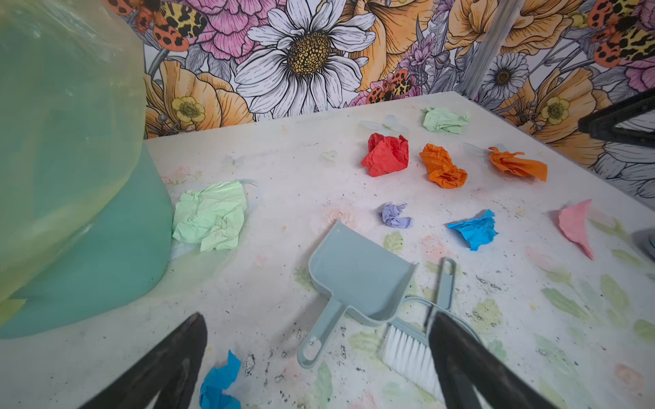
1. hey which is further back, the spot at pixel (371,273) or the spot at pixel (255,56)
The spot at pixel (255,56).
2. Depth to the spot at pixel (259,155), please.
47.5 centimetres.
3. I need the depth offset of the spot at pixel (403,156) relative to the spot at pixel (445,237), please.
9.0 centimetres.
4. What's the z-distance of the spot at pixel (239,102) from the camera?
53.1 centimetres.
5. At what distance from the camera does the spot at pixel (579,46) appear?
53.4 centimetres.
